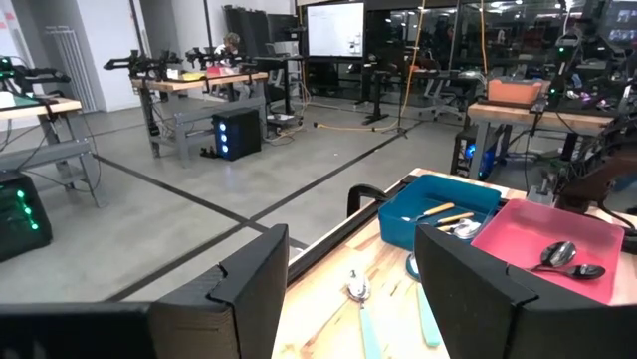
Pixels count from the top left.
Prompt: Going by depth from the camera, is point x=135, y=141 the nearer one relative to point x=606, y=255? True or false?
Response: False

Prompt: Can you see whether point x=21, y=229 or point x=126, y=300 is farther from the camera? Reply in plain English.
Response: Of the pair point x=21, y=229 and point x=126, y=300, the one farther out is point x=21, y=229.

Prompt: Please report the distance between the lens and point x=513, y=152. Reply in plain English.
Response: The scene depth at point x=513, y=152 is 2.98 meters.

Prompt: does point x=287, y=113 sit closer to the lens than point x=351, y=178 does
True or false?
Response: False

